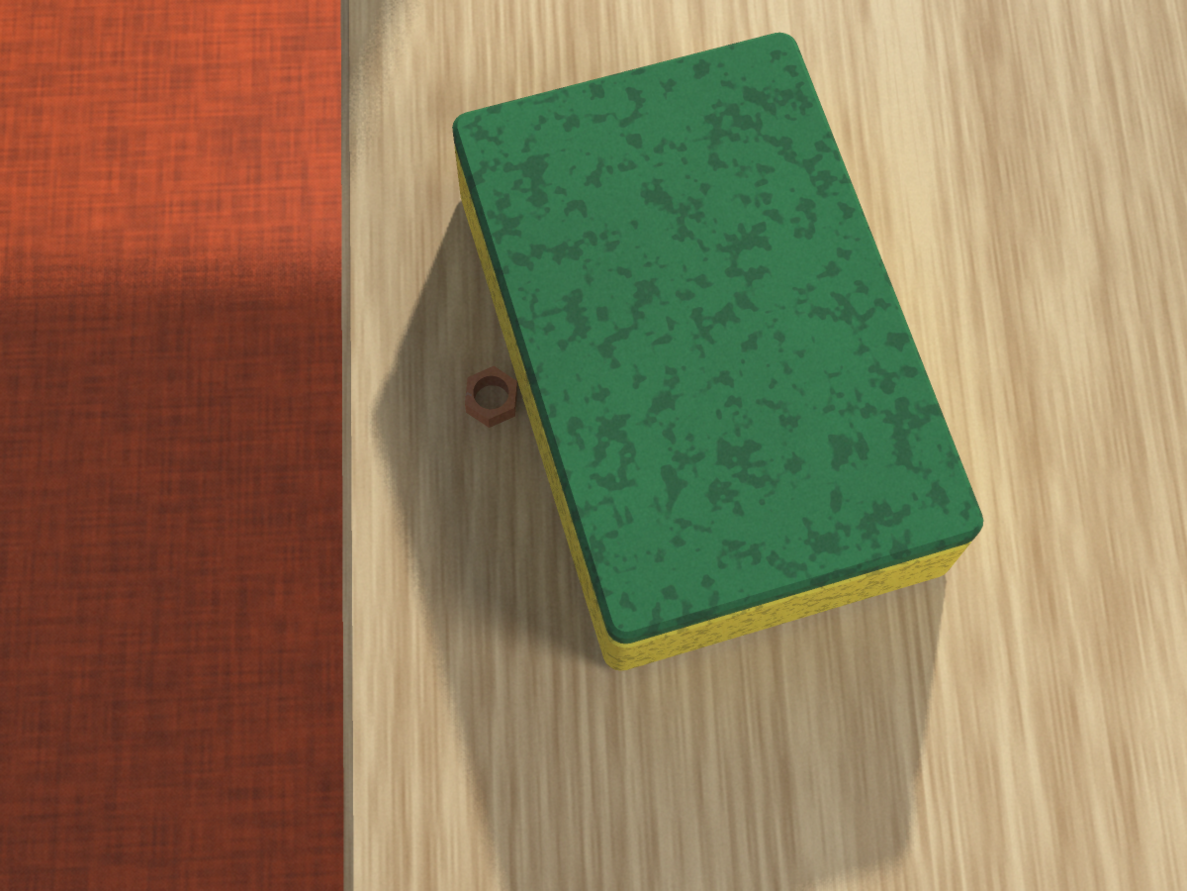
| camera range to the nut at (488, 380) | 33.7 centimetres. |
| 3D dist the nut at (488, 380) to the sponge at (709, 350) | 4.9 centimetres. |
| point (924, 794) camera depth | 31.5 centimetres. |
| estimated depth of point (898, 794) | 31.5 centimetres. |
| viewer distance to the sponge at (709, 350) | 31.1 centimetres. |
